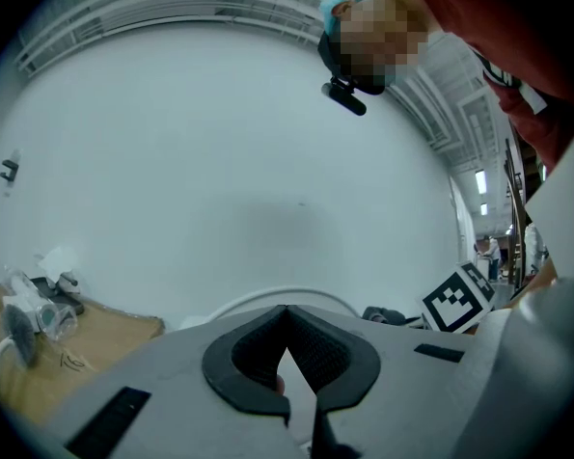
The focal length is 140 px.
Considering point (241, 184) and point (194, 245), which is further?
point (241, 184)

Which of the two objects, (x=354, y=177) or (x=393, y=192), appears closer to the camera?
(x=354, y=177)

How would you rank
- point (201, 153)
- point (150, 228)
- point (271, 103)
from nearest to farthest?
point (150, 228), point (201, 153), point (271, 103)

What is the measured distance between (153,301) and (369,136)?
119.2cm

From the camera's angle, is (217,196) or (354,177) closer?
(217,196)

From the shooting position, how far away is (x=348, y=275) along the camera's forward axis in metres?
0.508

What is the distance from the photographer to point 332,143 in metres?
0.582

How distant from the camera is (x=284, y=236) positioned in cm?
43.6

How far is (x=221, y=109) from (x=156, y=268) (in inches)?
22.50

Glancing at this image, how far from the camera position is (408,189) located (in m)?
0.793

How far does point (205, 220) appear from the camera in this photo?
1.184 ft

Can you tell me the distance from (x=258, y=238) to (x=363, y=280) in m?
0.446

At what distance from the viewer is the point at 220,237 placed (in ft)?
1.210

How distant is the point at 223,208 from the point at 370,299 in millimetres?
662

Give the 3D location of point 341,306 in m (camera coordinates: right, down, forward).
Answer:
(0.095, 0.131, 0.225)

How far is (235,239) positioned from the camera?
384 mm

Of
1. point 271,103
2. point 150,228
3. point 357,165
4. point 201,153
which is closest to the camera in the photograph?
point 150,228

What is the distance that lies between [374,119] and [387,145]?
0.224m

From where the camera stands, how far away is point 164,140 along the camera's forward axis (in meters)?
0.336

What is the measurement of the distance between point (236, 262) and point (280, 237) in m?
0.144

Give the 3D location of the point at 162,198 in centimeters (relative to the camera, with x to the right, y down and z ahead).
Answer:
(-34.1, -8.9, 32.1)

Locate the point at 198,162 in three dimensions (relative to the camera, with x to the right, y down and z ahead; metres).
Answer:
(-0.264, -0.203, 0.372)

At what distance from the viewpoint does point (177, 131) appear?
355mm
